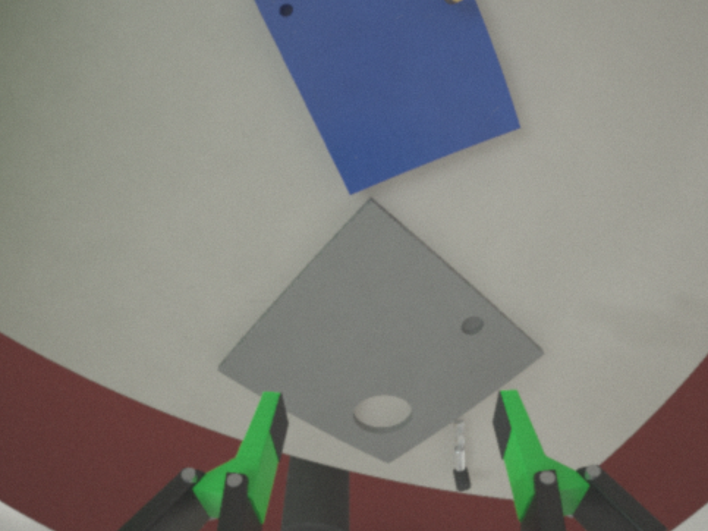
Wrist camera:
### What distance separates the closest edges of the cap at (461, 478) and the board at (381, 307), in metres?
0.072 metres.

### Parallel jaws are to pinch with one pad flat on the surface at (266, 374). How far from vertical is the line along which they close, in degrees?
0 deg.

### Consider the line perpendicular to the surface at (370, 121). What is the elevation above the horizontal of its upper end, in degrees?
90 deg.

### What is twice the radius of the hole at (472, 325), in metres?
0.018 metres.

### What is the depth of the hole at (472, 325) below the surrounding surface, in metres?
0.007 metres.

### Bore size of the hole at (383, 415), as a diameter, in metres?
0.052 metres.

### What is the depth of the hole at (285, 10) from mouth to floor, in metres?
0.013 metres.

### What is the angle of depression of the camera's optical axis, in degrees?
62 deg.

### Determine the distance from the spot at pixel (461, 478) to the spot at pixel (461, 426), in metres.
0.082 metres.

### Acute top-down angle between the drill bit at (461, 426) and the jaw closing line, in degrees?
83 deg.

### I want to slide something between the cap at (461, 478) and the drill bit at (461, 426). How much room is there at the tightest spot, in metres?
0.005 metres.

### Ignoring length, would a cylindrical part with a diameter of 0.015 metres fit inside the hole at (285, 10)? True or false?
False.

